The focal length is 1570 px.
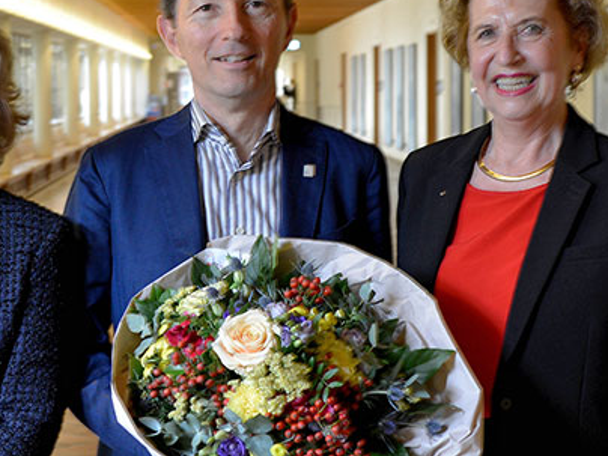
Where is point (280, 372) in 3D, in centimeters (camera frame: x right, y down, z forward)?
(-3, 16, 177)

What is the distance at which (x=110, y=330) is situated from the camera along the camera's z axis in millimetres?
2252

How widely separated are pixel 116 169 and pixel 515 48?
22.4 inches

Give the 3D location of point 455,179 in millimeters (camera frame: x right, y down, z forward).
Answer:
(214, -68, 2238)

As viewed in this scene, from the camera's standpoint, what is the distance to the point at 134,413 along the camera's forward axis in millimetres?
1905

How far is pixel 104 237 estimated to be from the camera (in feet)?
7.22

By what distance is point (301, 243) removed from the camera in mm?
1960

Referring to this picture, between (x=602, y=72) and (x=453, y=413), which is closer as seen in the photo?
(x=453, y=413)

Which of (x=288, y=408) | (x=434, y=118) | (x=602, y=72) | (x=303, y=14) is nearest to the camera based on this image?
(x=288, y=408)

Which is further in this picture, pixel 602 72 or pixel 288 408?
pixel 602 72

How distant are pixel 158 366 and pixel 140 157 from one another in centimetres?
41

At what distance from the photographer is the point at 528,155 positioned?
221cm

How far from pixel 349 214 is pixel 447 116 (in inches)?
759

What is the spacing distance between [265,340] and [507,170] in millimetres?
597

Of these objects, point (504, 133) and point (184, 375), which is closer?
point (184, 375)

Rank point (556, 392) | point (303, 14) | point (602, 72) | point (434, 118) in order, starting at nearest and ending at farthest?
1. point (556, 392)
2. point (602, 72)
3. point (434, 118)
4. point (303, 14)

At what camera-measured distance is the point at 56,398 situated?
213cm

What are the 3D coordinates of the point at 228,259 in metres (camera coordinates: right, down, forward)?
(-0.10, 0.04, 1.96)

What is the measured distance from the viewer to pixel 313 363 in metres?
1.81

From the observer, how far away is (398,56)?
2650 centimetres

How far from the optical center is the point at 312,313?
1.83 metres

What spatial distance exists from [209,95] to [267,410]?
0.55 metres

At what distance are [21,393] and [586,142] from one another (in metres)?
0.84
